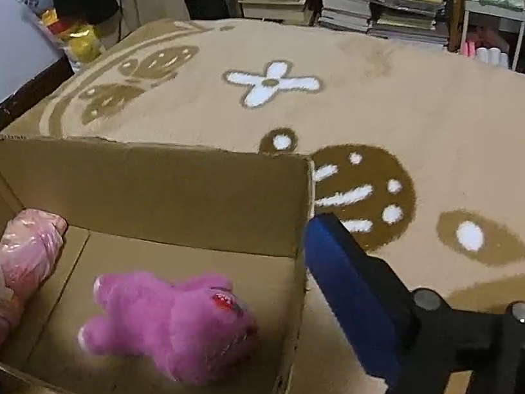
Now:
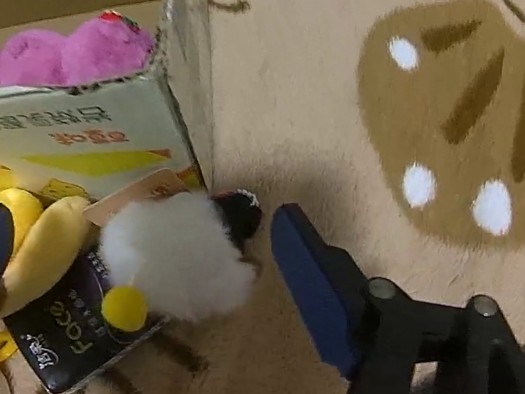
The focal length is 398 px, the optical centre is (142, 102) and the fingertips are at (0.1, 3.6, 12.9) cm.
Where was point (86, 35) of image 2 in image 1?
[197, 309]
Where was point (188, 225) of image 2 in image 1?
out of view
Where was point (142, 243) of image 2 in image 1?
out of view
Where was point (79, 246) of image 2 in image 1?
out of view
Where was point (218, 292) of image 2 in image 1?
out of view
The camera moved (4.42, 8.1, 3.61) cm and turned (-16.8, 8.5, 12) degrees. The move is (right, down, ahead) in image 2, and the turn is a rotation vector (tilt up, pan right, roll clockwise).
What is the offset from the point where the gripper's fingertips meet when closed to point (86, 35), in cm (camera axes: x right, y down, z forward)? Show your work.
In image 1: (197, 309)
Lens distortion: too large to triangulate
Estimated depth ≈ 19.1 cm
Right of the camera = (x − centre x) × depth / focal length = (86 − 142) × 19.1 / 398 = -2.7 cm
Down from the camera = (y − centre y) × depth / focal length = (35 − 102) × 19.1 / 398 = -3.2 cm
Offset = (right, down, depth) − fingertips = (-2.7, -3.2, 19.1) − (0.1, 3.6, 12.9) = (-2.8, -6.8, 6.2) cm
Between the fingers? no
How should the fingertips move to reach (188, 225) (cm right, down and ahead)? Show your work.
In image 1: out of view, so can't triangulate
Estimated depth ≈ 13.5 cm
Right of the camera = (x − centre x) × depth / focal length = (188 − 142) × 13.5 / 398 = 1.6 cm
Down from the camera = (y − centre y) × depth / focal length = (225 − 102) × 13.5 / 398 = 4.2 cm
Offset = (right, down, depth) − fingertips = (1.6, 4.2, 13.5) − (0.1, 3.6, 12.9) = (1.5, 0.6, 0.6) cm
Between the fingers? yes
